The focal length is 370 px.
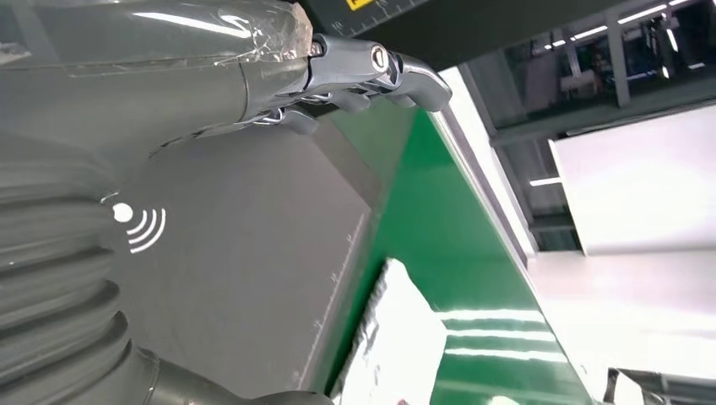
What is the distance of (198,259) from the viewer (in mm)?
264

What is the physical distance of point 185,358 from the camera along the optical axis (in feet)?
0.797

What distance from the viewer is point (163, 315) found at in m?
0.237

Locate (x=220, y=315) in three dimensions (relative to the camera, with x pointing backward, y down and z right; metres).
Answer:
(-0.269, 0.082, -0.104)

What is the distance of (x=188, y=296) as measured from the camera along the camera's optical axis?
253mm

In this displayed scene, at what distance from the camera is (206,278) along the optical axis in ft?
0.871

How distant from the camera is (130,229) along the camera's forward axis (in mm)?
230

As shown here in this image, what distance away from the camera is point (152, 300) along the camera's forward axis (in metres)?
0.233

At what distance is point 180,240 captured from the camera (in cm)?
25.5

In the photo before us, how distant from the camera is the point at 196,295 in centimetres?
25.7
